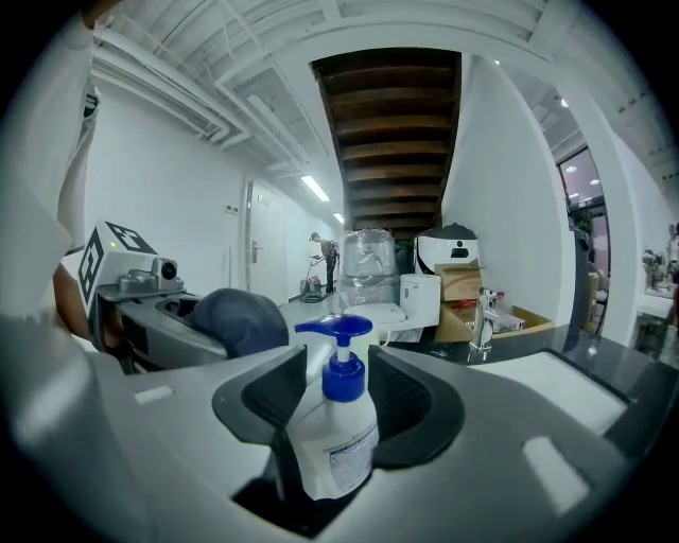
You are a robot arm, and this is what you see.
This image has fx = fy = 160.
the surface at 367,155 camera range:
1.47 m
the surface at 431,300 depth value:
0.93 m
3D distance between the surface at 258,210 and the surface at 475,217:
2.63 m
